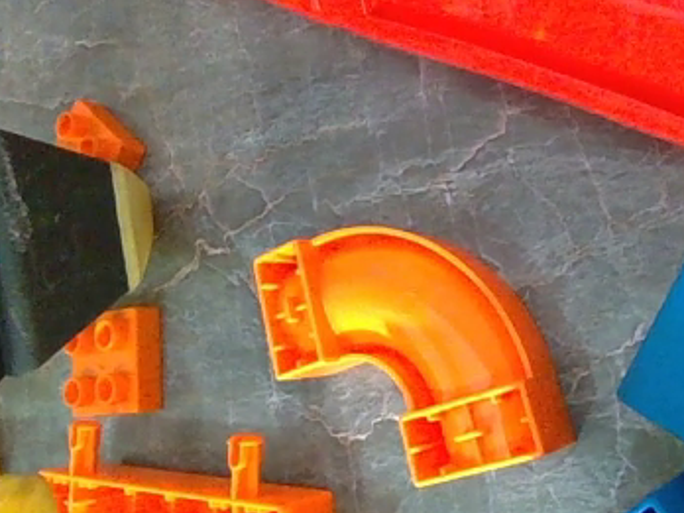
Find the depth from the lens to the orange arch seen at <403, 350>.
0.179 m
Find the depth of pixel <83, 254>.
0.210 m
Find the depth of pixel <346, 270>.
0.189 m
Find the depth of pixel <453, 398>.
0.168 m
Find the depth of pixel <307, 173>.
0.216 m
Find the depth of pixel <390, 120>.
0.200 m
